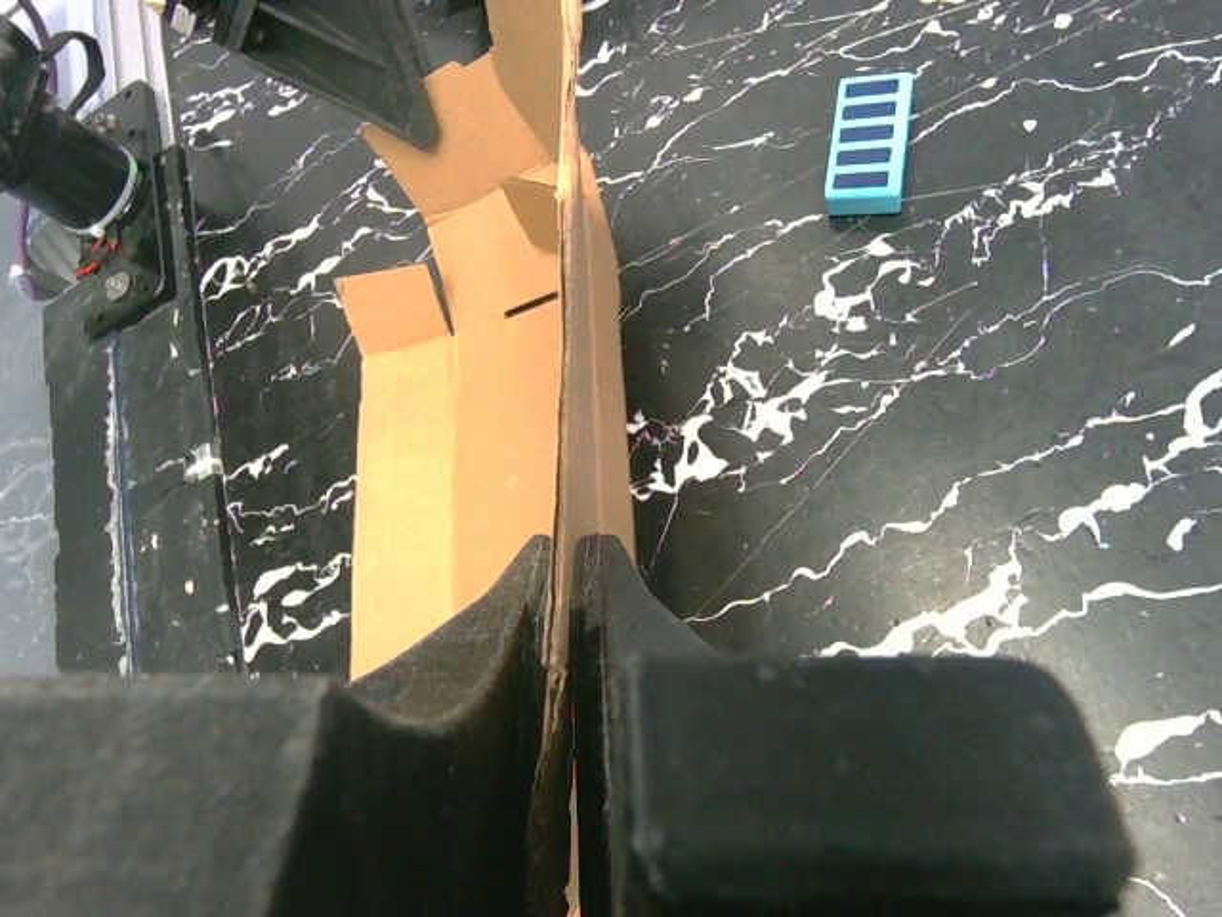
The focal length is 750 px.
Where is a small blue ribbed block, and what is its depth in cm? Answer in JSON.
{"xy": [867, 161], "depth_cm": 29.9}
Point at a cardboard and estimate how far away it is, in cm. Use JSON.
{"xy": [489, 440], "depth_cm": 31.0}
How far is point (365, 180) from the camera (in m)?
0.424
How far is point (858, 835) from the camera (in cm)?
3.0
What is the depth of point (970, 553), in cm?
25.9
